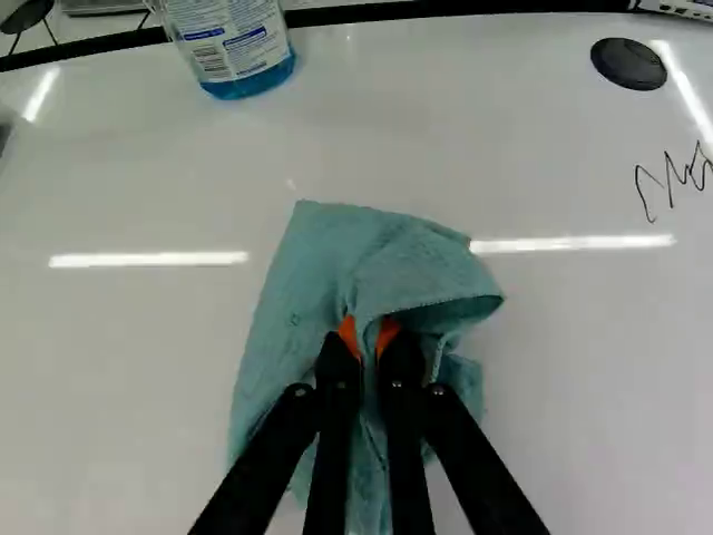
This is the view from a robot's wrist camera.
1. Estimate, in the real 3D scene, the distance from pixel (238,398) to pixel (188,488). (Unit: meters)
about 0.083 m
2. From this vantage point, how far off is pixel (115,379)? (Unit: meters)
about 0.209 m
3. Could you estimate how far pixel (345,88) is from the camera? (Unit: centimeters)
about 29.8 cm
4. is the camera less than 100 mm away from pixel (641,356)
no
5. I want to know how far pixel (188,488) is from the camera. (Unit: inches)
about 7.1 in
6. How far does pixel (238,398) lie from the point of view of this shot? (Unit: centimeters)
about 16.9 cm
